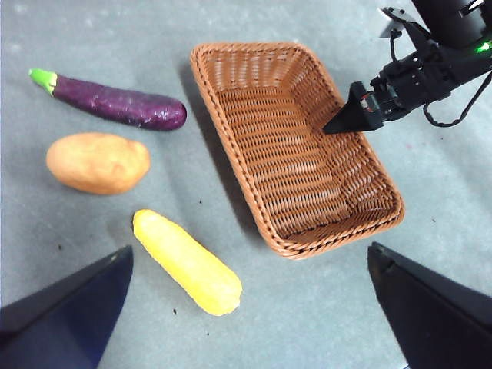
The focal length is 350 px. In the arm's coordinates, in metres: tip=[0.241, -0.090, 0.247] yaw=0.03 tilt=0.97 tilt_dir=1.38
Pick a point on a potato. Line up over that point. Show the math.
Potato: pixel (98, 161)
Going straight down, the gripper lands at: (174, 349)
Error right in the image ≈ -0.095 m
Error up in the image ≈ 0.148 m
Image right, in the arm's axes = (cos(yaw), sin(yaw)) = (cos(0.03), sin(0.03)) = (1.000, 0.030)
Image up, in the arm's axes = (-sin(yaw), cos(yaw)) = (-0.030, 1.000)
Move = error right · image right + error up · image up = -0.095 · (1.000, 0.030) + 0.148 · (-0.030, 1.000) = (-0.099, 0.145) m
Target = tip + move = (0.241, -0.090) + (-0.099, 0.145) = (0.142, 0.055) m
Distance to move = √((-0.099)² + 0.145²) = 0.176 m
Lined up to begin with (within 0.02 m)? 0.176 ≥ 0.02, so no
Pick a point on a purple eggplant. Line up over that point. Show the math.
Purple eggplant: pixel (122, 103)
Going straight down, the gripper lands at: (174, 349)
Error right in the image ≈ -0.091 m
Error up in the image ≈ 0.245 m
Image right, in the arm's axes = (cos(yaw), sin(yaw)) = (cos(0.03), sin(0.03)) = (1.000, 0.030)
Image up, in the arm's axes = (-sin(yaw), cos(yaw)) = (-0.030, 1.000)
Move = error right · image right + error up · image up = -0.091 · (1.000, 0.030) + 0.245 · (-0.030, 1.000) = (-0.098, 0.242) m
Target = tip + move = (0.241, -0.090) + (-0.098, 0.242) = (0.143, 0.152) m
Distance to move = √((-0.098)² + 0.242²) = 0.261 m
Lined up to begin with (within 0.02 m)? 0.261 ≥ 0.02, so no
